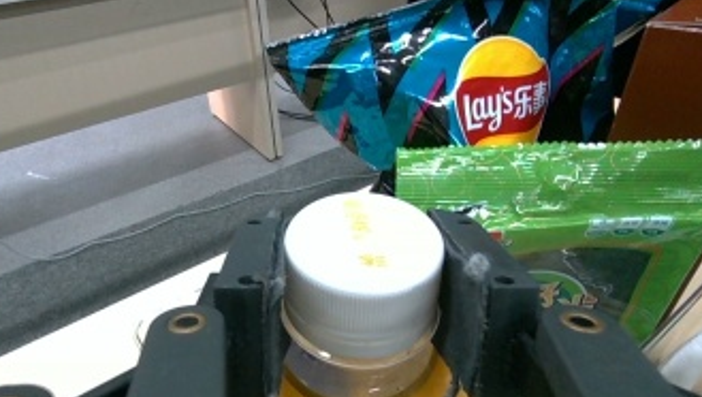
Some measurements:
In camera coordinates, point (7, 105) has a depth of 44.1 inches.
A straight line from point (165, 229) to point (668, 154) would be 56.6 inches long.
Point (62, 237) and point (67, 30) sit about 24.8 inches from each other.
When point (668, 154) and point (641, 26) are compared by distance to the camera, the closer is point (668, 154).
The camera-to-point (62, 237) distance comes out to 54.5 inches.
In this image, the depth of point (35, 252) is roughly 52.1 inches.
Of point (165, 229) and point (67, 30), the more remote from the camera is point (165, 229).
